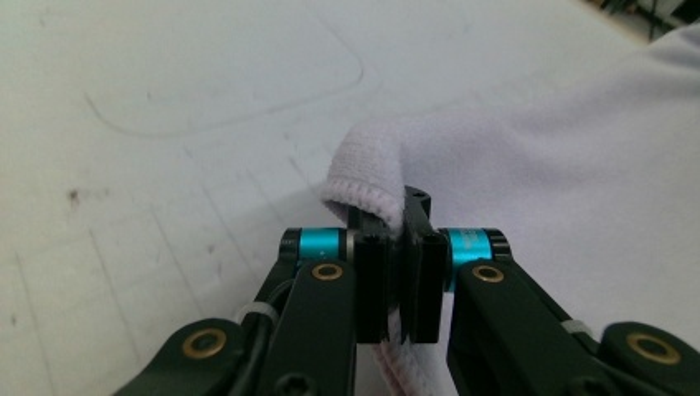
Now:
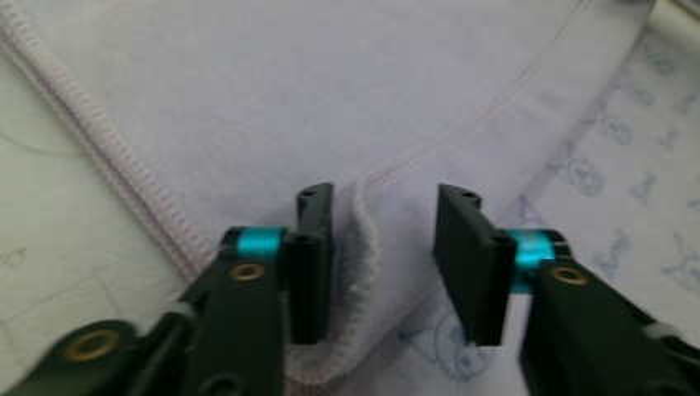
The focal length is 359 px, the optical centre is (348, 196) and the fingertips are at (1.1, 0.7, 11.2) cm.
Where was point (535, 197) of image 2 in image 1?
[501, 199]
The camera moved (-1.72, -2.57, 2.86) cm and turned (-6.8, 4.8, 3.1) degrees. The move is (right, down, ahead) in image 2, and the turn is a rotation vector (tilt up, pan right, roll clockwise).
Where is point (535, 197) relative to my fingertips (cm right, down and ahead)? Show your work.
In image 1: (501, 199)
Lens distortion: small
With the camera's turn undone = (501, 199) rotated by (6.8, -4.8, -3.1) degrees = (466, 149)
Shift in x = 466 - 535 = -69 px
Pixels from centre = 466 - 348 = 118 px
Depth = (focal length * move right - pixels from centre * move ahead) / shift = (359 * (-1.72) - 118 * 2.86) / (-69) = (-617.48 - 337.48) / (-69) = -954.96 / (-69) = 13.8 cm
Right of the camera = (x - centre x) * depth / focal length = (535 - 348) * 13.8 / 359 = 7.2 cm
Down from the camera = (y - centre y) * depth / focal length = (197 - 196) * 13.8 / 359 = 0.0 cm
From the fingertips = (right, down, depth) - fingertips = (7.2, 0.0, 13.8) - (1.1, 0.7, 11.2) = (6.1, -0.7, 2.6) cm
Between the fingers? no
